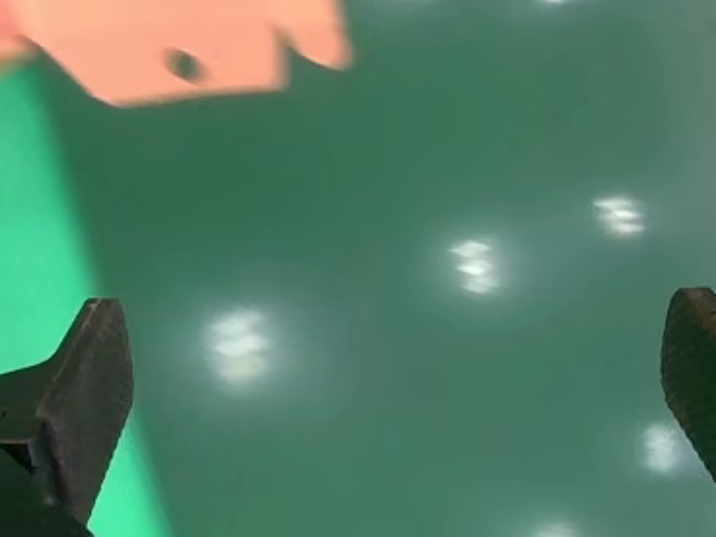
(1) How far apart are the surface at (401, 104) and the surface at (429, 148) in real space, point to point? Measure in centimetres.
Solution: Roughly 4.5 centimetres.
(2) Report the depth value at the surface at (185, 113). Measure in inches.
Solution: 22.1 inches or so.
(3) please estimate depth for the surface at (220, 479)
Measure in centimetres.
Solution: The surface at (220, 479) sits about 55.2 centimetres away.
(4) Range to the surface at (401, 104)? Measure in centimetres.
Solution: That's 68.5 centimetres.
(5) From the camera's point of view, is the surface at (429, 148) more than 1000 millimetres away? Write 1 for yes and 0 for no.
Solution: 0
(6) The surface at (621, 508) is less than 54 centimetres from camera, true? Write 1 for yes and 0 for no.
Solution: 0
